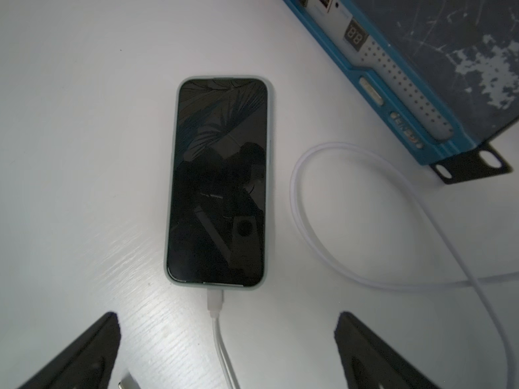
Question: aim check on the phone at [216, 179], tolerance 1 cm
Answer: no

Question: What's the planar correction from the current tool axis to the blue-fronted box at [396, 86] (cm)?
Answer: right 11.2 cm; up 8.3 cm

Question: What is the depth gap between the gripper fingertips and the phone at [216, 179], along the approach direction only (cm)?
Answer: 9.4 cm

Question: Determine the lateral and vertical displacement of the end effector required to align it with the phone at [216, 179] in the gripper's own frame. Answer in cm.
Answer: left 0.9 cm; up 2.4 cm

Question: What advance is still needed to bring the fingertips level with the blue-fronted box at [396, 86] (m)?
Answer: 0.103 m

